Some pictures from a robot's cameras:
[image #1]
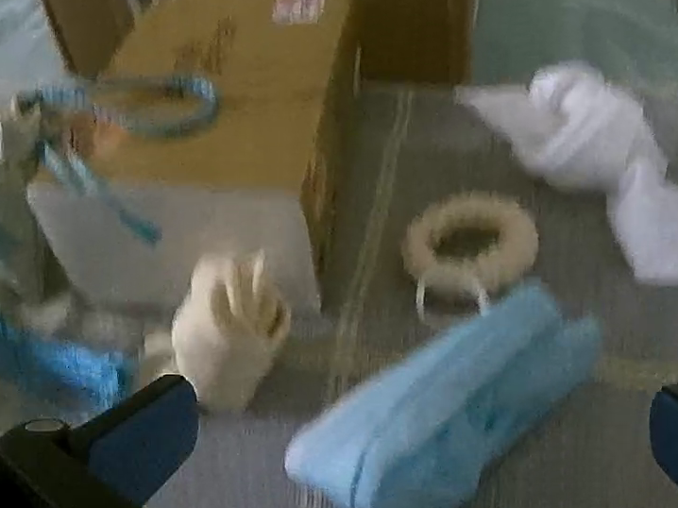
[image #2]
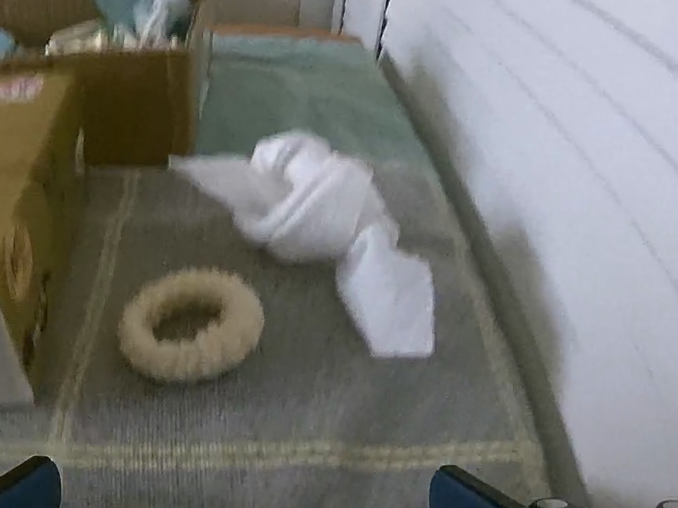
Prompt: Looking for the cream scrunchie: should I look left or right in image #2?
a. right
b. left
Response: b

